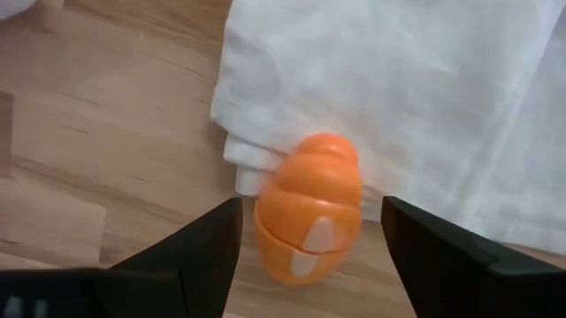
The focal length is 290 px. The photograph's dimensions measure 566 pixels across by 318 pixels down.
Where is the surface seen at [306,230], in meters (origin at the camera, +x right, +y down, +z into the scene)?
(0.007, 0.026, 0.105)

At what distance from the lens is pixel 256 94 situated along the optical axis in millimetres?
117

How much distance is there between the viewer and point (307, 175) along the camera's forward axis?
107 millimetres

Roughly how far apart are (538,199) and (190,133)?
0.170m

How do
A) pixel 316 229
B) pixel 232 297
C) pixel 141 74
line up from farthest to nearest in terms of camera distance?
1. pixel 232 297
2. pixel 141 74
3. pixel 316 229

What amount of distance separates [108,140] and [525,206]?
205 mm

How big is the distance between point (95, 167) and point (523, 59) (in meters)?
0.197

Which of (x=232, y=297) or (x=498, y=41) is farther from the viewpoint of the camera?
(x=232, y=297)

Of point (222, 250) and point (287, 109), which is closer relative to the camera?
point (222, 250)

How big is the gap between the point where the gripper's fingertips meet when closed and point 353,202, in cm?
1.4

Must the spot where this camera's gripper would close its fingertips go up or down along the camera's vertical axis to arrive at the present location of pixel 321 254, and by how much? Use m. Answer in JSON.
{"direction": "down", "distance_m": 0.018}

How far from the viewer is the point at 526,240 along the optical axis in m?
0.144

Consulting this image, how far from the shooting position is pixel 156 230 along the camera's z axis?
0.150m

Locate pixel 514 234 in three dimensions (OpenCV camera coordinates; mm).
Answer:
(114, 38, 143)

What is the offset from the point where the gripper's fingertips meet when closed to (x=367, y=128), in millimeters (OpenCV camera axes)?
(23, -32, 14)

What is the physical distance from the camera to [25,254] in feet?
0.509

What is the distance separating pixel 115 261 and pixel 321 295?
115 millimetres

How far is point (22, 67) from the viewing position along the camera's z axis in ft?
0.425

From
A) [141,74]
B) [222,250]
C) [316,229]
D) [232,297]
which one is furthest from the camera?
[232,297]

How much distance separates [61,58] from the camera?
0.128 meters

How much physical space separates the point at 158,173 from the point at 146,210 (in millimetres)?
22

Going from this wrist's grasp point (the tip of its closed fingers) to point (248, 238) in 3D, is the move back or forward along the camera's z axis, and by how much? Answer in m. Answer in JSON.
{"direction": "forward", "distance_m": 0.041}

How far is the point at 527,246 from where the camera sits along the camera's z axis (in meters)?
0.146

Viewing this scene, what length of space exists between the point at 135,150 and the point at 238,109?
2.34 inches

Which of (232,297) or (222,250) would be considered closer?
(222,250)

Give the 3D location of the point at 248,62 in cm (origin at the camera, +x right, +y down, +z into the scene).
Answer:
(-1.6, -3.9, 11.4)

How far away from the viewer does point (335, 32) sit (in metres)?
0.113
